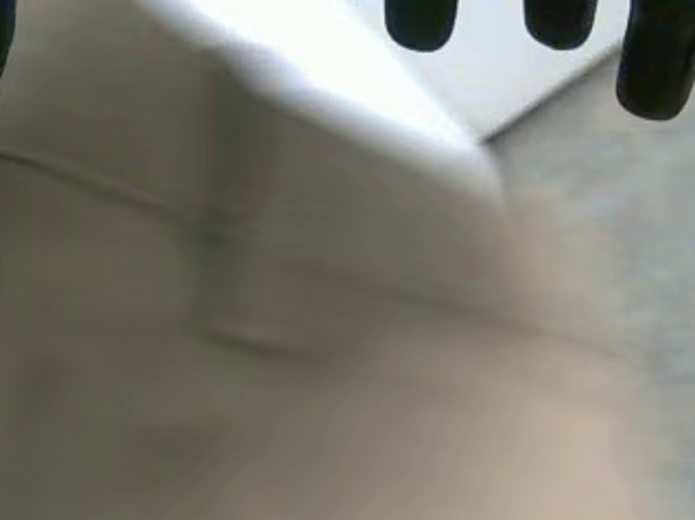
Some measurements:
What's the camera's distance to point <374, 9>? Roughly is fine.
Around 76 cm
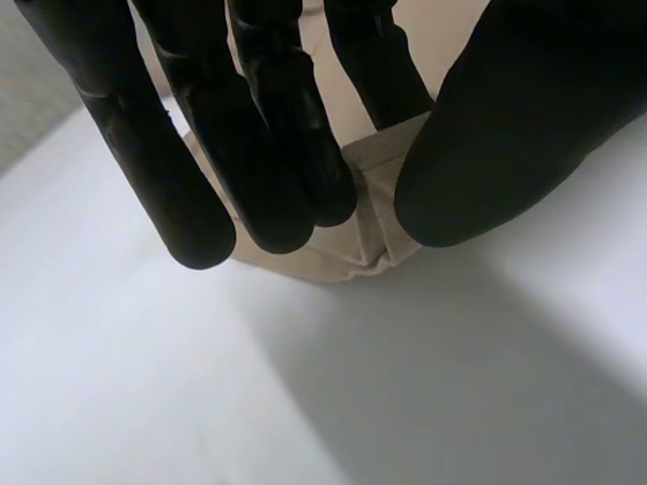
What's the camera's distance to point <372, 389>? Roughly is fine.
Around 18 cm
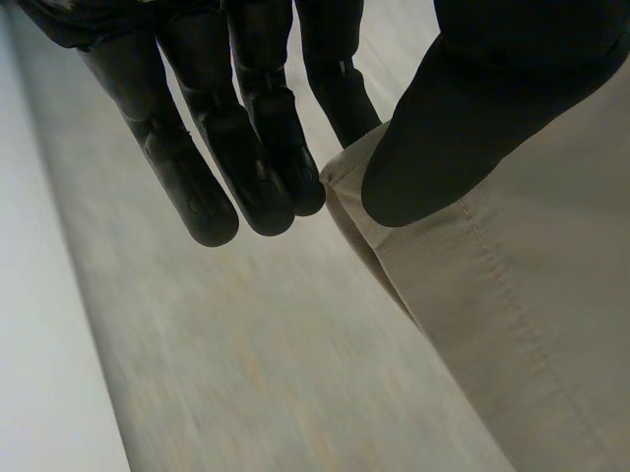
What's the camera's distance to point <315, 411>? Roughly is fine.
Around 56 cm
